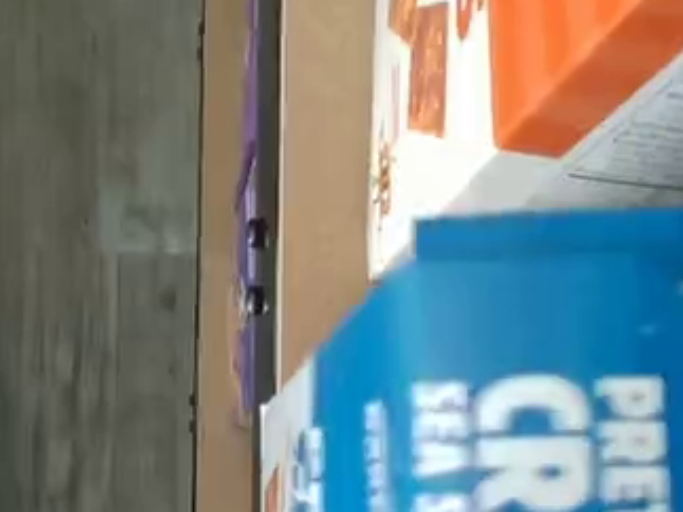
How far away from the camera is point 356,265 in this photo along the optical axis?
0.33 m

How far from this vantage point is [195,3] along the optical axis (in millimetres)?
1088

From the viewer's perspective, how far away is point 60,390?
1008 millimetres

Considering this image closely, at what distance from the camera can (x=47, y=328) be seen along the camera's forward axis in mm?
1015

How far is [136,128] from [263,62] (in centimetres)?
67.4

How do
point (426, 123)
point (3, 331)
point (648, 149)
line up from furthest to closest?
point (3, 331), point (426, 123), point (648, 149)

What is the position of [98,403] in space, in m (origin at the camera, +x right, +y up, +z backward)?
(-0.191, -0.115, -1.009)

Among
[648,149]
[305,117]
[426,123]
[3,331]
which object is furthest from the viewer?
[3,331]

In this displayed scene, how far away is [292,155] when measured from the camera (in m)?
0.34

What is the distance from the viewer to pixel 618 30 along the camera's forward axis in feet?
0.51

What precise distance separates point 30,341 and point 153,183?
0.527 feet

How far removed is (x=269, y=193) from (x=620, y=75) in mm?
206

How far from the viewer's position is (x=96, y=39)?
1.07 metres

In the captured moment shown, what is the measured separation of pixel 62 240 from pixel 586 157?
86.4cm

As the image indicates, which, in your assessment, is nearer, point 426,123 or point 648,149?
point 648,149

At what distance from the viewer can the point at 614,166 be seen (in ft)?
0.69

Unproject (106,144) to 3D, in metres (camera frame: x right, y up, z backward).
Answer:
(-0.192, 0.091, -1.052)

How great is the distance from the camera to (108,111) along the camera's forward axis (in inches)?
41.65

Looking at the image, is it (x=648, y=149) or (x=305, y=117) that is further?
(x=305, y=117)

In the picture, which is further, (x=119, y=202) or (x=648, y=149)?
(x=119, y=202)

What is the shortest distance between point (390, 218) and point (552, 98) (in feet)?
0.41

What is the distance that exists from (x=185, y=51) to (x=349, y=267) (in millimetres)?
776

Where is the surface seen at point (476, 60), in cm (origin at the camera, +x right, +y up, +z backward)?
(2.4, 3.4, -22.2)
